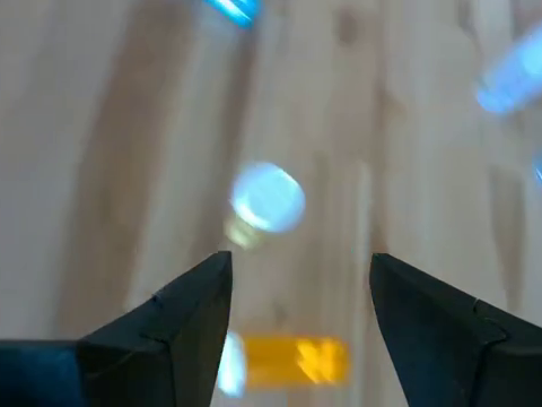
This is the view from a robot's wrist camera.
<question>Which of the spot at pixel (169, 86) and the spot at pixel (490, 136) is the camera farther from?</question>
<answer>The spot at pixel (490, 136)</answer>
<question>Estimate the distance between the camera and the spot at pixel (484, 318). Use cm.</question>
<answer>Approx. 6.7 cm</answer>
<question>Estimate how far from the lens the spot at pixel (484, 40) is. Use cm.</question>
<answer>Approx. 31.4 cm</answer>
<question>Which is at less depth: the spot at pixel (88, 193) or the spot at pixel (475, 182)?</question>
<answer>The spot at pixel (88, 193)</answer>
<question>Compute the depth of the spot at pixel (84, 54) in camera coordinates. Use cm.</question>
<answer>Approx. 22.1 cm</answer>
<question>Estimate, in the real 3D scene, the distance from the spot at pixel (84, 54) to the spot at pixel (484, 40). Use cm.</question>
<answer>Approx. 31.7 cm</answer>
